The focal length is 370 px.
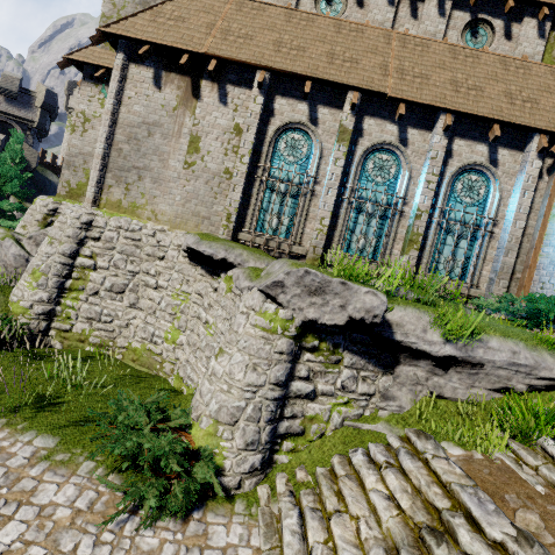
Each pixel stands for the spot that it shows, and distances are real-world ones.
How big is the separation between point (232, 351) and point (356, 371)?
2756mm

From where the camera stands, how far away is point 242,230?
41.2 feet

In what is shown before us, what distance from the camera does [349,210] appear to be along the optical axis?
1245 cm

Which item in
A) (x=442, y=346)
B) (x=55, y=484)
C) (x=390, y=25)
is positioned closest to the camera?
(x=55, y=484)

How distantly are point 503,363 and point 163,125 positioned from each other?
38.6 feet

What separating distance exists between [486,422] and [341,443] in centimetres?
288

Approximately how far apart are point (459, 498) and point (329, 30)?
14103 millimetres

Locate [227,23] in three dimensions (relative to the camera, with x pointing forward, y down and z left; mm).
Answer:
(12459, -8750, 1730)

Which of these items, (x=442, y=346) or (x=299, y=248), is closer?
(x=442, y=346)

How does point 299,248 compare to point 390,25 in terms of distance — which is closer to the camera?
point 299,248

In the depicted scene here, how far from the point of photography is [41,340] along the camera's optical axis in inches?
453

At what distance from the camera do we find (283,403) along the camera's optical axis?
295 inches

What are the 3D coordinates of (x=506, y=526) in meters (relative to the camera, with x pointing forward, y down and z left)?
(4.96, 3.16, -2.91)

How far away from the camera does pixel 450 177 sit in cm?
1226

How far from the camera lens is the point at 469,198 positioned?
1247 centimetres

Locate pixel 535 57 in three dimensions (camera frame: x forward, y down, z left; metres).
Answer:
(14.67, -8.66, -10.14)

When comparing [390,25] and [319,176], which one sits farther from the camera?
[390,25]

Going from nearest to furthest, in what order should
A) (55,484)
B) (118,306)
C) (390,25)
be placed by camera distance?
(55,484), (118,306), (390,25)

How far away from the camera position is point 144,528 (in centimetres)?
563

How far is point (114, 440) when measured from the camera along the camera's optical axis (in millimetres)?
6353

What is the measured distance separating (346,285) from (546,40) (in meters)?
15.2

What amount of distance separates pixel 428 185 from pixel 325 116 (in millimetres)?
4034

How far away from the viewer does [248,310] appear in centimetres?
756
